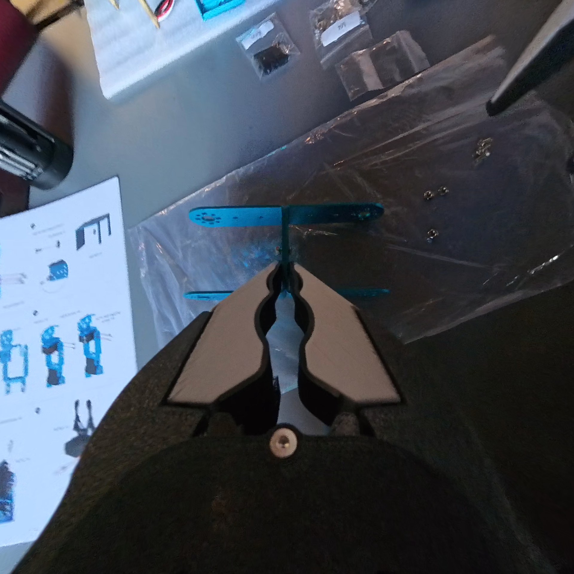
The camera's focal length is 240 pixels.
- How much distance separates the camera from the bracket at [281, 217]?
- Along the camera's viewing axis, the bracket at [281, 217] is 16.1 centimetres out.
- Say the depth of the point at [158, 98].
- The photo places the point at [158, 98] at a depth of 23.5 centimetres.
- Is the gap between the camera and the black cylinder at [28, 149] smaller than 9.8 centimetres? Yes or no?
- no
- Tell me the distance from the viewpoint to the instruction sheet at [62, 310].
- Looking through the camera, the instruction sheet at [62, 310] is about 21.9 centimetres away.
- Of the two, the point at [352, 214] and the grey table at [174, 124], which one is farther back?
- Ranking the point at [352, 214] and the grey table at [174, 124] by depth, the farther comes out as the grey table at [174, 124].
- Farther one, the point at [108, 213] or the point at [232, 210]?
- Measured from the camera, the farther of the point at [108, 213] and the point at [232, 210] is the point at [108, 213].
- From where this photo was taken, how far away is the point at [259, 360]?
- Looking through the camera, the point at [259, 360] is about 7.4 centimetres away.
